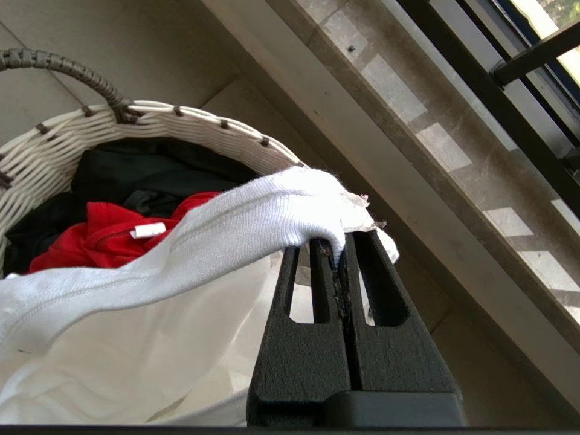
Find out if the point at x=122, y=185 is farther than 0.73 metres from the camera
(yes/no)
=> No
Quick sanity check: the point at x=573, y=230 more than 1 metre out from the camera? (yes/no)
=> No
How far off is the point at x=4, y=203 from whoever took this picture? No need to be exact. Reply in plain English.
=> The camera sees the point at x=4, y=203 at a depth of 0.34 metres.
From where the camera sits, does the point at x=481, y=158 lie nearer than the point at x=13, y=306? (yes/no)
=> No
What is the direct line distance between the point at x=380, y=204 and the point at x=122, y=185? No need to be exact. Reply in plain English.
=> Taking depth into account, the point at x=380, y=204 and the point at x=122, y=185 are 0.45 metres apart.
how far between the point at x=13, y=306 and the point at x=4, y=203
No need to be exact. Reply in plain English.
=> Measured in 3D, the distance from the point at x=13, y=306 to the point at x=4, y=203 is 0.21 metres.
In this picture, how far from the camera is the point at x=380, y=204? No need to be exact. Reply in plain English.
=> The point at x=380, y=204 sits 0.69 metres from the camera.
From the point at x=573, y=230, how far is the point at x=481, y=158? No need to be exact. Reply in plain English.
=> Between the point at x=573, y=230 and the point at x=481, y=158, the distance is 0.16 metres.
